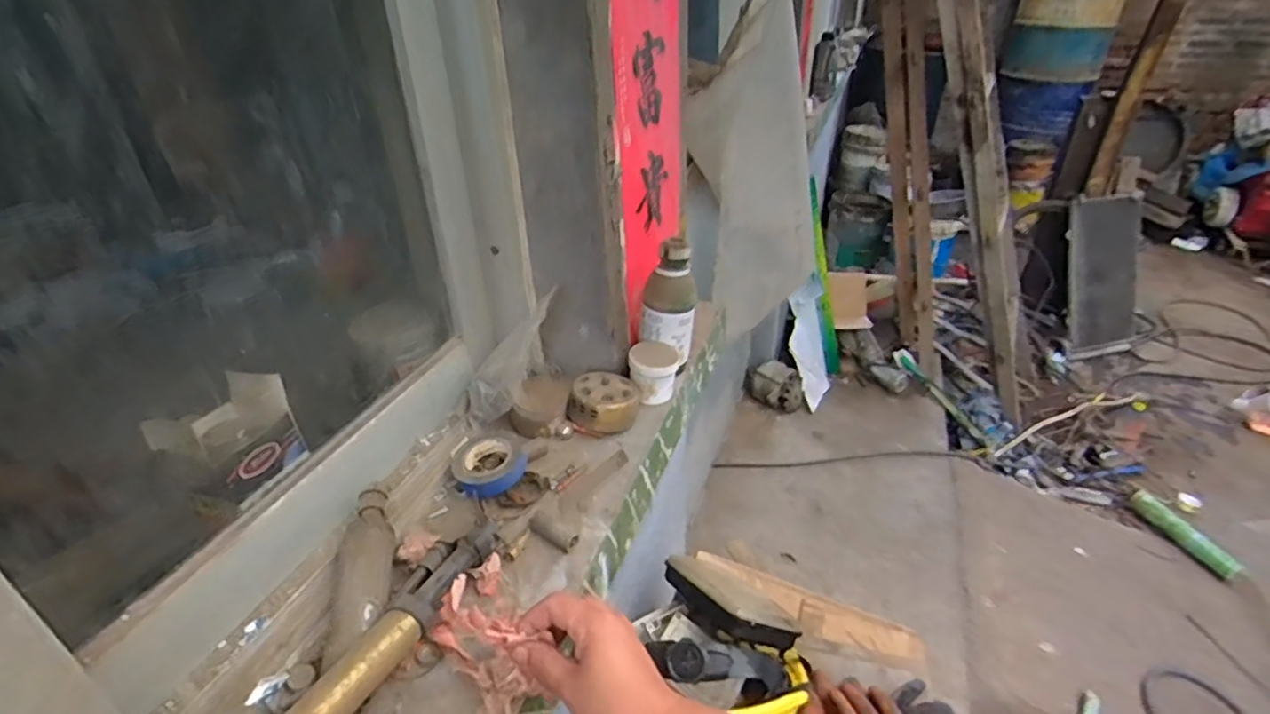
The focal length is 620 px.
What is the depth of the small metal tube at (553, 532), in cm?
54.6
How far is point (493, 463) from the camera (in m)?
0.585
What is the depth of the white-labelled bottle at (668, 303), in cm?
72.3
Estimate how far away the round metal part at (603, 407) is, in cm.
67.9
